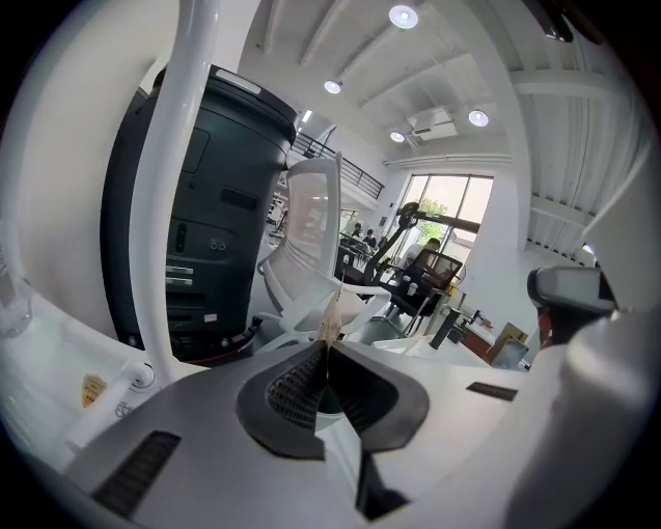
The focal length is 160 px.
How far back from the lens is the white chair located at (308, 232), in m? The camera is 0.522 metres from the white chair located at (308, 232).
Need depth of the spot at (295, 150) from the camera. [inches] Depth: 180.6 inches.
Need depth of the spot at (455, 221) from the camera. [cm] It's about 388.4 centimetres away.
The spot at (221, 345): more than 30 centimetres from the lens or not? yes
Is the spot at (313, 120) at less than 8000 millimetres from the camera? yes
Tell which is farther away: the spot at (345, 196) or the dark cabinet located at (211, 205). The spot at (345, 196) sits farther back.
